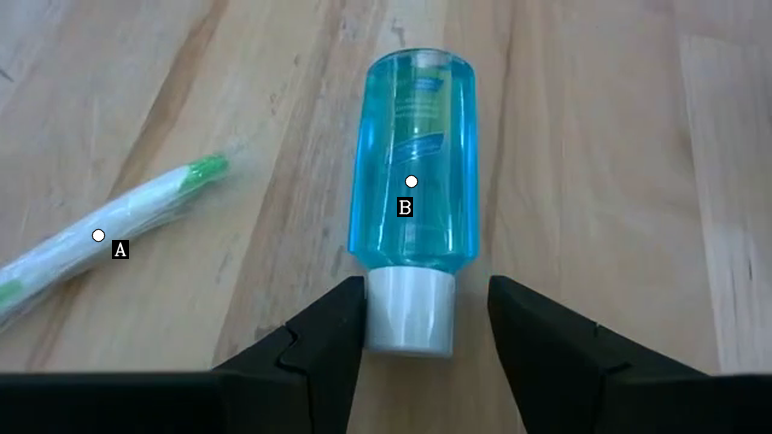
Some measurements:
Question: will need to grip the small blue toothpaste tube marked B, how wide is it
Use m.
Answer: 0.034 metres

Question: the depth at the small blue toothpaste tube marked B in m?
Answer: 0.104 metres

